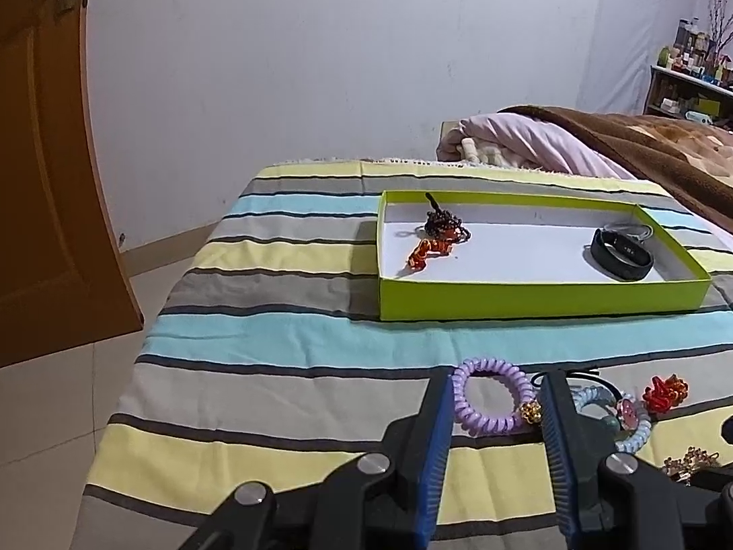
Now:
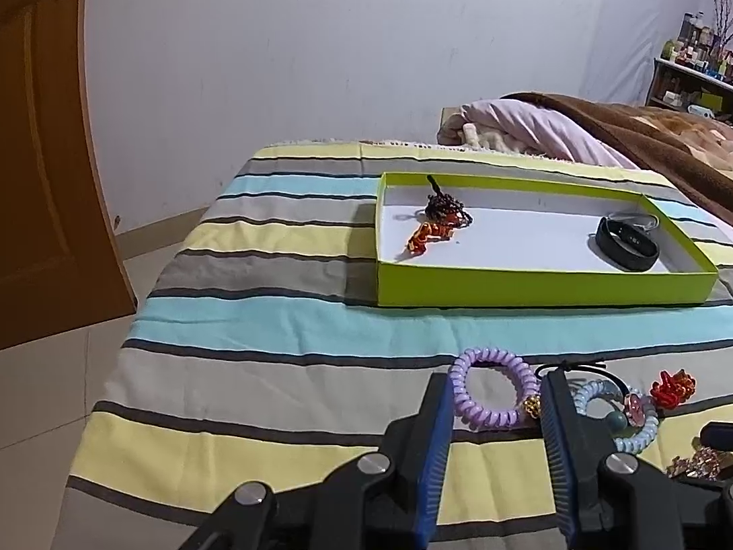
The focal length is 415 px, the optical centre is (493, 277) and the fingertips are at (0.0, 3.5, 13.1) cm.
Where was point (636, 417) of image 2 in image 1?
[629, 421]
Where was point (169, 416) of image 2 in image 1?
[184, 427]
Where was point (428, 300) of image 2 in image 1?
[428, 313]
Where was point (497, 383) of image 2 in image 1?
[495, 391]
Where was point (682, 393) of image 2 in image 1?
[675, 397]
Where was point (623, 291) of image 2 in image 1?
[617, 300]
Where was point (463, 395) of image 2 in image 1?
[462, 403]
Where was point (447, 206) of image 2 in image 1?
[446, 222]
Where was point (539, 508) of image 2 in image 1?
[537, 509]
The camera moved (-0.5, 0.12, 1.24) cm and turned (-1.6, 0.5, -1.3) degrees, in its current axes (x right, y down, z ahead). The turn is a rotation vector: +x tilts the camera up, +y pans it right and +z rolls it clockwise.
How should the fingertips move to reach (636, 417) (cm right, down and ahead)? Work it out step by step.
Match in image 1: (629, 421)
Lens distortion: too large to triangulate
Depth ≈ 21.3 cm
Right of the camera ≈ 8.0 cm
Down from the camera ≈ 7.9 cm
Offset = (right, down, depth) − fingertips = (8.0, 7.9, 21.3) − (0.0, 3.5, 13.1) = (8.0, 4.4, 8.2) cm
Would the fingertips close on that exact spot? no
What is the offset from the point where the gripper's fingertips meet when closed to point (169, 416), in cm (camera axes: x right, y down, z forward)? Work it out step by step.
Match in image 1: (184, 427)
Lens distortion: too large to triangulate
Depth ≈ 16.0 cm
Right of the camera ≈ -17.1 cm
Down from the camera ≈ 7.4 cm
Offset = (right, down, depth) − fingertips = (-17.1, 7.4, 16.0) − (0.0, 3.5, 13.1) = (-17.1, 3.9, 2.9) cm
Would the fingertips close on that exact spot? no
